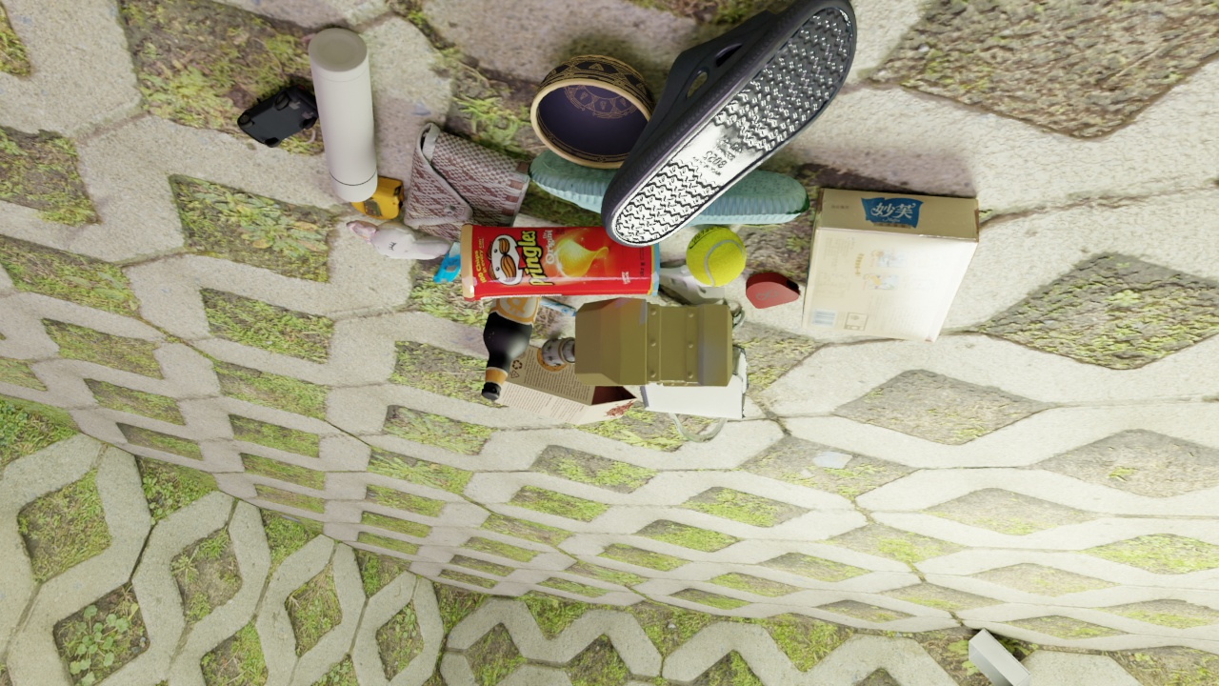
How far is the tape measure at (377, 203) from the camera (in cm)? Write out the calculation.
Edge pixels: (351, 202), (402, 202)
True span parallel to the image plane ≈ 6.0 cm
Apparent span = 402 − 351 = 51 px
Focal length ≈ 870 px
Depth = focal length × true span ÷ apparent span = 870 × 6.0 ÷ 51 = 102.4 cm
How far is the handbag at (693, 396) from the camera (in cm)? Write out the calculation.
Edge pixels: (644, 408), (747, 363)
True span parallel to the image plane ≈ 16.3 cm
Apparent span = √((747 − 644)² + (408 − 363)²) = 112 px
Depth = focal length × true span ÷ apparent span = 870 × 16.3 ÷ 112 = 126.6 cm
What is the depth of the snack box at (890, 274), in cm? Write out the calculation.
Edge pixels: (809, 255), (973, 255)
True span parallel to the image plane ≈ 17.4 cm
Apparent span = 973 − 809 = 164 px
Depth = focal length × true span ÷ apparent span = 870 × 17.4 ÷ 164 = 92.3 cm
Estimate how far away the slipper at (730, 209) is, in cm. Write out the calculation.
Edge pixels: (531, 179), (809, 205)
True span parallel to the image plane ≈ 27.2 cm
Apparent span = √((809 − 531)² + (205 − 179)²) = 279 px
Depth = focal length × true span ÷ apparent span = 870 × 27.2 ÷ 279 = 84.8 cm
